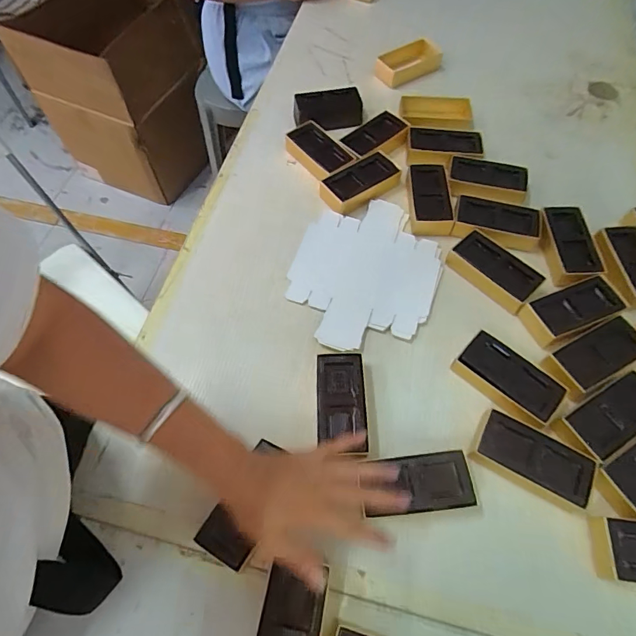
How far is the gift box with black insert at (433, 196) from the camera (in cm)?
60.5
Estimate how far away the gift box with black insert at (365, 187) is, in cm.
62.0
